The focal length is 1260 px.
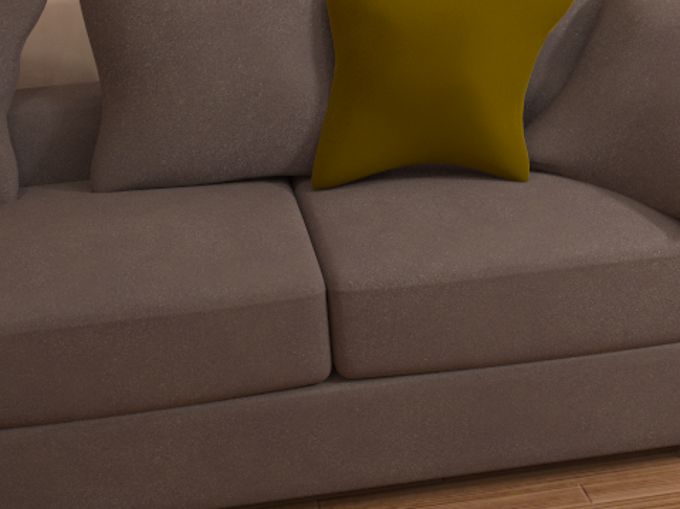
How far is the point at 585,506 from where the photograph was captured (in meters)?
2.71

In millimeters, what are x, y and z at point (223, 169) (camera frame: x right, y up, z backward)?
(-296, 217, -3192)

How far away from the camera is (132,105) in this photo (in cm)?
320

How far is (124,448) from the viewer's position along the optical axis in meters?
2.63

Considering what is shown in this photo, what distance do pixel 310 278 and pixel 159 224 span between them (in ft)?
1.54

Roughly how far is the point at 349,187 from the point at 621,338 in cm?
79

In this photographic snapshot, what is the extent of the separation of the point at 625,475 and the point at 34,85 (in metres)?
2.09

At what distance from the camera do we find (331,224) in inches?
112

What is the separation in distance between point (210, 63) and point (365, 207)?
0.58 meters

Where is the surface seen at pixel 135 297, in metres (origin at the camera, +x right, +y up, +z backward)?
(-0.41, -0.08, -2.54)

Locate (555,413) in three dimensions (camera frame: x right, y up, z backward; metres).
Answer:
(0.47, -0.34, -2.74)

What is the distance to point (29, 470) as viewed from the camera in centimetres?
262

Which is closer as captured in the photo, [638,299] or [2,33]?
[638,299]

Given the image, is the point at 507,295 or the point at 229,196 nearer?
the point at 507,295

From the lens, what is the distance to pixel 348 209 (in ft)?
9.64

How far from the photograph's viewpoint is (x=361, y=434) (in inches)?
106

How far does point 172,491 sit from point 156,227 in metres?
0.59

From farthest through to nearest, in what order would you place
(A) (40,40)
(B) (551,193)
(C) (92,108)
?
(A) (40,40) → (C) (92,108) → (B) (551,193)

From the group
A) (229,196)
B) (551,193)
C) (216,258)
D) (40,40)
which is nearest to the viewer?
(216,258)

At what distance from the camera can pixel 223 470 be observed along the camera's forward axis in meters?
2.68

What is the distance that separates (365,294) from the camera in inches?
102

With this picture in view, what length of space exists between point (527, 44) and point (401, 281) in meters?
0.77

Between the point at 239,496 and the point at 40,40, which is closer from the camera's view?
the point at 239,496
